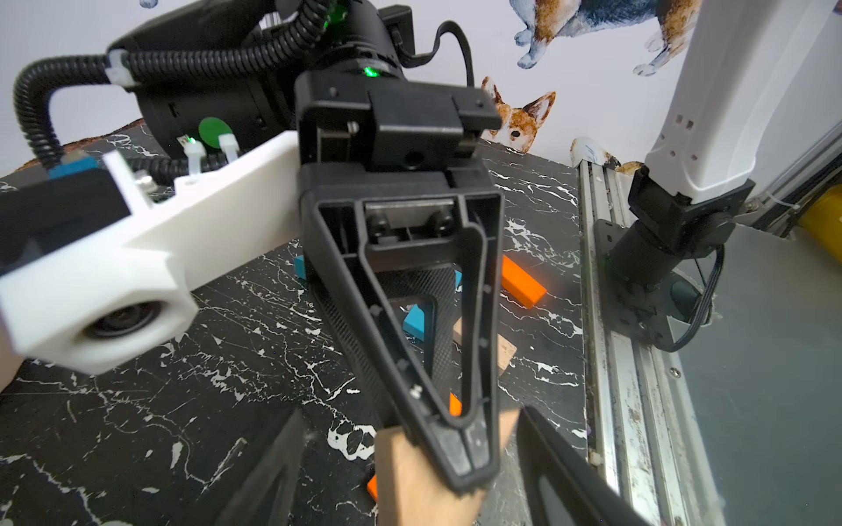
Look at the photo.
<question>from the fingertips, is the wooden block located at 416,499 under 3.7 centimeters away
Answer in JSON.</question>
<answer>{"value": true}</answer>
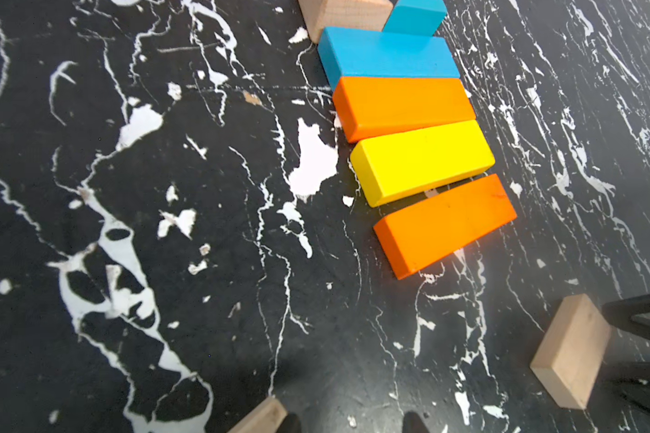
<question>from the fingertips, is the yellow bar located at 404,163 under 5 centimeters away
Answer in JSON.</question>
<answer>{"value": false}</answer>
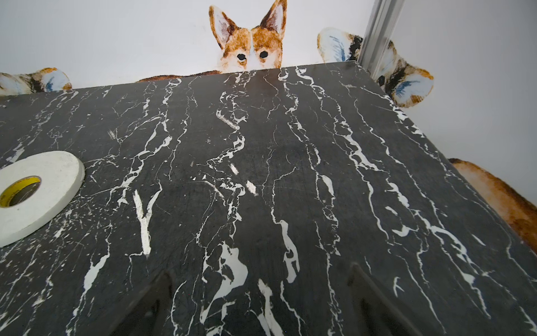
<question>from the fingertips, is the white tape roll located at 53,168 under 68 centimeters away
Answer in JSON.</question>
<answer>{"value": true}</answer>
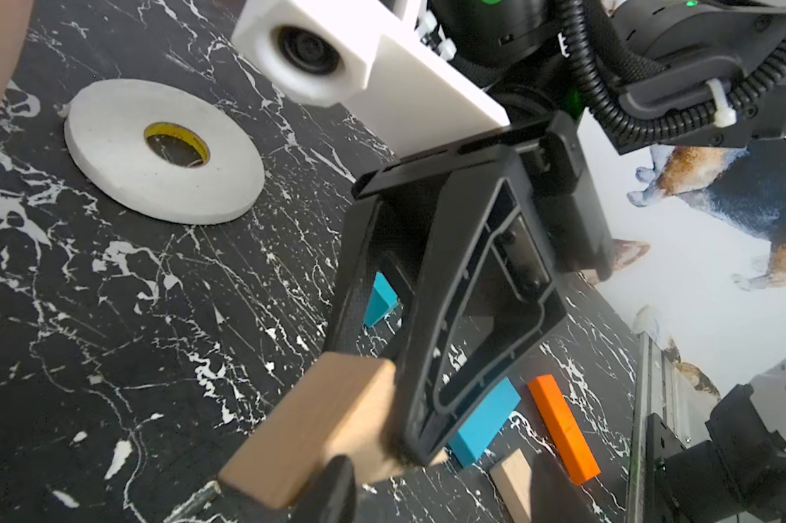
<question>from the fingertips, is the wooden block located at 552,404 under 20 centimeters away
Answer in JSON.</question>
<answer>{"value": false}</answer>
